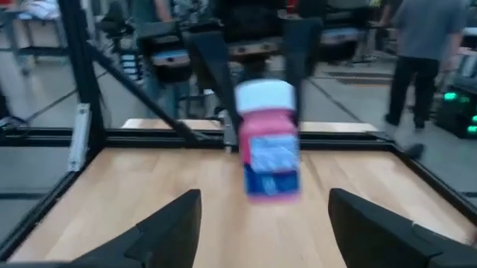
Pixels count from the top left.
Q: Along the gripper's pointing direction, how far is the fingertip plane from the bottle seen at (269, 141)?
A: approx. 57 millimeters
